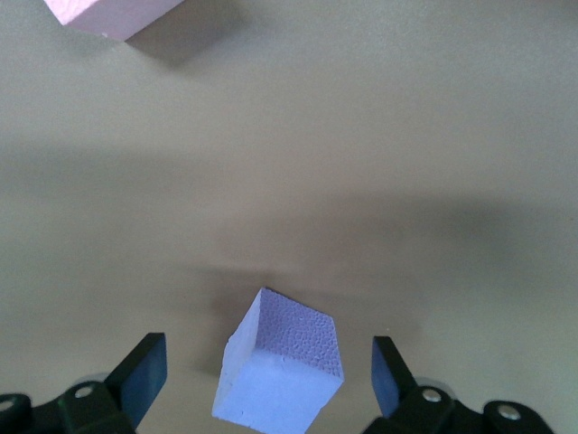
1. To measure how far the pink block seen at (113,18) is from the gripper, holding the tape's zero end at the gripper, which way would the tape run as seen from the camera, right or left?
Left
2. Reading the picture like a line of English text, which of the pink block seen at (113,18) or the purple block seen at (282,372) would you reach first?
The pink block
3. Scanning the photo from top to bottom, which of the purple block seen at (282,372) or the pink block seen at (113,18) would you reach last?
The purple block
